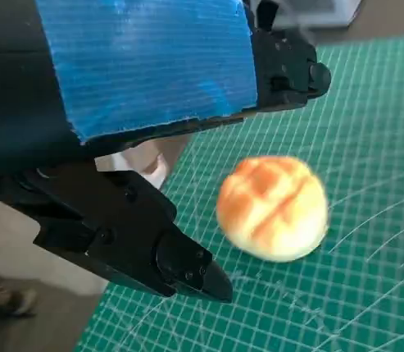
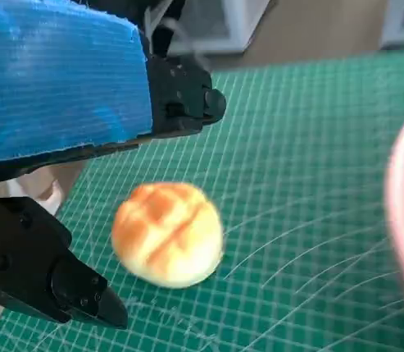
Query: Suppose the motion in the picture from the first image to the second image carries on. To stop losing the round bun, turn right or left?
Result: Left
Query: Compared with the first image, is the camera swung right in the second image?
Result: Yes
